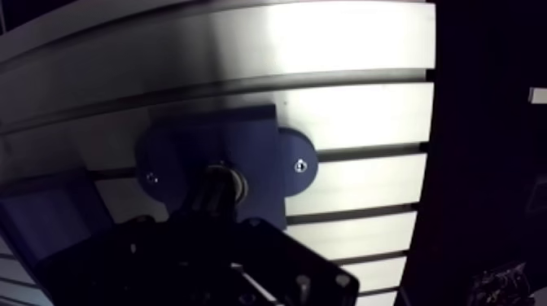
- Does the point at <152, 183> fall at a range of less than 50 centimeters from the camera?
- Yes
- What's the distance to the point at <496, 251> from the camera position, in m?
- 1.570 meters
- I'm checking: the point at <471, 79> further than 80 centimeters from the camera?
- Yes
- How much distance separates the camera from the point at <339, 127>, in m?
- 0.188 meters
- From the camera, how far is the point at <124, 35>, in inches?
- 6.3 inches
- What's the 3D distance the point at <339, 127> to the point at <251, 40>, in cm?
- 7.4 centimeters
